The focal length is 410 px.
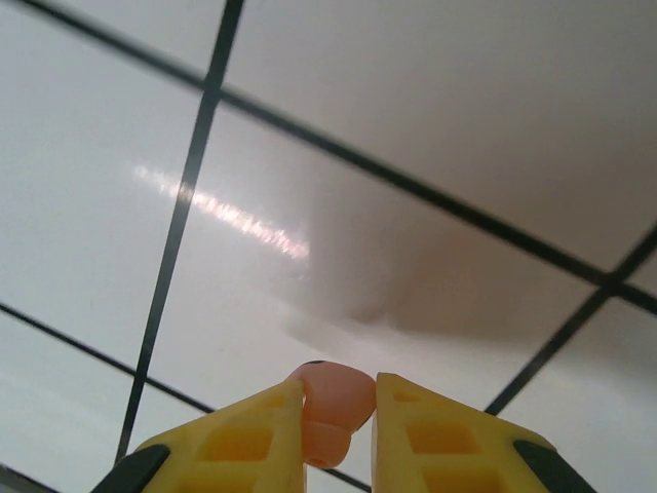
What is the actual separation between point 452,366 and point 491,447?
0.05 metres

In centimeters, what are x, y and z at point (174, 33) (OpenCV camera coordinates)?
(-3.4, -4.7, 8.8)

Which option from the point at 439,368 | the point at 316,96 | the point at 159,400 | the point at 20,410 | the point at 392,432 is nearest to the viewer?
the point at 392,432

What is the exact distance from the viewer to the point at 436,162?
0.286ft

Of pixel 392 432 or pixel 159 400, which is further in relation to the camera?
pixel 159 400

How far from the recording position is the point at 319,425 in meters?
0.09

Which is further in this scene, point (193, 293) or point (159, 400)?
point (159, 400)

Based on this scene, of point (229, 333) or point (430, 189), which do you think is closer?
point (430, 189)

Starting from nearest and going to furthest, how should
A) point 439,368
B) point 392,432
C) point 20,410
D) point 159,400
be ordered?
point 392,432 → point 439,368 → point 159,400 → point 20,410

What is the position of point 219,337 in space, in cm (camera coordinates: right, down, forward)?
(-3.3, 2.6, 12.3)

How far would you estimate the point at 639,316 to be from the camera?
0.09m

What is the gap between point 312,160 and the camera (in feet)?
0.31

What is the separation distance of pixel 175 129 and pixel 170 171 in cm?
1.1

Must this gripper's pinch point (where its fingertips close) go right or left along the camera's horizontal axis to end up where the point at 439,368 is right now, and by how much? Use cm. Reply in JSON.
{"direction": "right", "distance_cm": 2.8}

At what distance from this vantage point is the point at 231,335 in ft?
0.40

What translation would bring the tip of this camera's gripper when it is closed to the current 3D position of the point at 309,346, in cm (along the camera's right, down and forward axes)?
(-0.7, -0.7, 2.4)

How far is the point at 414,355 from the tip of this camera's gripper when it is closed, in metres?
0.03

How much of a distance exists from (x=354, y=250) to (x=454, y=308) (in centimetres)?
2.9

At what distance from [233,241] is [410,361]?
2.27 inches

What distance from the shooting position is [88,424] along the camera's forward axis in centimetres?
15.9

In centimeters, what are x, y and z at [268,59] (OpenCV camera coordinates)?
(-1.3, -4.1, 8.6)

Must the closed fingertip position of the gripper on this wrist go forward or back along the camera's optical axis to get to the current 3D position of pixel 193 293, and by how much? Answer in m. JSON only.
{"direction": "forward", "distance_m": 0.025}

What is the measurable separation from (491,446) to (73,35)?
0.12 metres

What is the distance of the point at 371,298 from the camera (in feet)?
0.35

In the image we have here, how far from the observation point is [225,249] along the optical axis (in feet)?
0.36

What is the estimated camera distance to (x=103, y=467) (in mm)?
170

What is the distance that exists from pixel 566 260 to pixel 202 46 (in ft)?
0.30
